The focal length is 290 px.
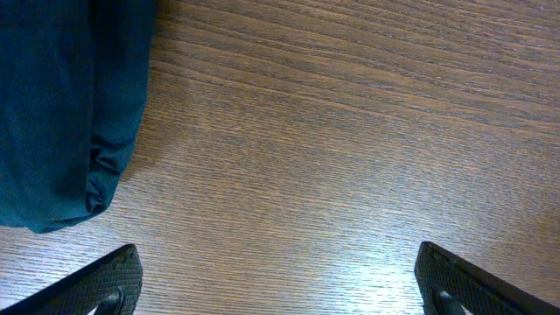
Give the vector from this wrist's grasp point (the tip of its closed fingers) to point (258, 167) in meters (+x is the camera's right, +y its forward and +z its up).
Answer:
(-0.012, 0.064, 0.028)

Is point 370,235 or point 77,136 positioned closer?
point 77,136

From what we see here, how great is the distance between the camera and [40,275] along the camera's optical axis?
0.545 ft

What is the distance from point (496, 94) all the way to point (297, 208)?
128 millimetres

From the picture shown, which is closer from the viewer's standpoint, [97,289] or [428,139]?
[97,289]

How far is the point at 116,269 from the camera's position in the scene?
0.268 feet

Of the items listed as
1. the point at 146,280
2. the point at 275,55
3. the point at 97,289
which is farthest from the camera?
the point at 146,280

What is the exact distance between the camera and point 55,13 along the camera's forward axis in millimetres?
102

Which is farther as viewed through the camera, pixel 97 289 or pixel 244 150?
pixel 244 150

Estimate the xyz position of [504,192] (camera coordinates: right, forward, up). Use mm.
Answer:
(134, 169, -21)

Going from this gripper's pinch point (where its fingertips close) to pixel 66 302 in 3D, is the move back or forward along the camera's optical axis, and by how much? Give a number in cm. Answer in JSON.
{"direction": "back", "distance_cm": 3.2}

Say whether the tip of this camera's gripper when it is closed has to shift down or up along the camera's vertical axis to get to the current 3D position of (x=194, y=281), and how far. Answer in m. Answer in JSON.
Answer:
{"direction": "down", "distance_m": 0.041}

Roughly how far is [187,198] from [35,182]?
0.227ft

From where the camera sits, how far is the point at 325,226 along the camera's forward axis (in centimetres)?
16.8

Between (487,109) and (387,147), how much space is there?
0.060 m

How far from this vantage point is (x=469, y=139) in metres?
0.161

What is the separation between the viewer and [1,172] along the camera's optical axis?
103mm

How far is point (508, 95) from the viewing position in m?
0.157

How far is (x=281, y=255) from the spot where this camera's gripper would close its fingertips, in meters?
0.079

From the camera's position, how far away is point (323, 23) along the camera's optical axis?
0.476 feet

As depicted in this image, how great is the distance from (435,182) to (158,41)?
0.560ft

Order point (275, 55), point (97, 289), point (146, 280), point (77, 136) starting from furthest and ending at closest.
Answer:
point (146, 280) > point (275, 55) > point (77, 136) > point (97, 289)

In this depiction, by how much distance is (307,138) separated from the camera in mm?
157

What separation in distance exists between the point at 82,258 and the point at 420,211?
0.202m

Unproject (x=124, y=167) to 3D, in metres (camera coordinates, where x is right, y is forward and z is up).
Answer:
(-0.080, 0.144, -0.005)

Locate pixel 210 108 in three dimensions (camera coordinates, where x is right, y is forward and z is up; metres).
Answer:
(-0.038, 0.151, 0.027)

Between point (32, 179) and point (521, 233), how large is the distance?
0.837 ft
